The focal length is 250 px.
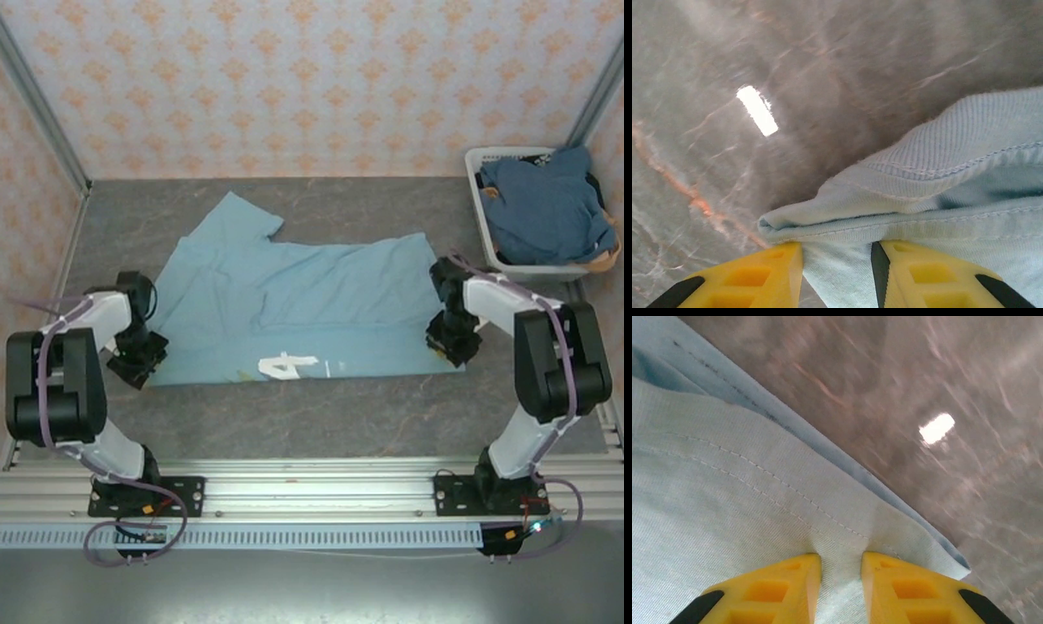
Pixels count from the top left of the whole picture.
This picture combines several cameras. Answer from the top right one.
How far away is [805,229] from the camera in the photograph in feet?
0.260

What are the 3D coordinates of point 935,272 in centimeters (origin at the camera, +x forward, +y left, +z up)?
(6.4, -2.6, -3.0)

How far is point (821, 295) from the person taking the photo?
98 mm

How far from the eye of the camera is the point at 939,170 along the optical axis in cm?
6.1

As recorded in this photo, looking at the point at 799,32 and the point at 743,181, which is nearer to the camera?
the point at 799,32

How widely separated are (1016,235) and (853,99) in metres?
0.061

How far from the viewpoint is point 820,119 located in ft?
0.253

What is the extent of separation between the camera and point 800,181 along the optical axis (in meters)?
0.087

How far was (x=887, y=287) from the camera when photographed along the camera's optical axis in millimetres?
66

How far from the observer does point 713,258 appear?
10.8 cm

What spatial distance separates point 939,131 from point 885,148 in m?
0.019

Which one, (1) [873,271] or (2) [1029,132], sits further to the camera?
(1) [873,271]

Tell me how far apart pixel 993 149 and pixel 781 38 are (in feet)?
0.205

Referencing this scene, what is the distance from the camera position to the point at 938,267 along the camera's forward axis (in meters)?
0.064

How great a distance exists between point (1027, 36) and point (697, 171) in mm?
108

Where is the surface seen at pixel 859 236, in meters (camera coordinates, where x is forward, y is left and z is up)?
(0.076, -0.007, -0.025)

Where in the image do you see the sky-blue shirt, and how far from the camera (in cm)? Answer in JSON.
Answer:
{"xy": [940, 186], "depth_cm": 6.2}
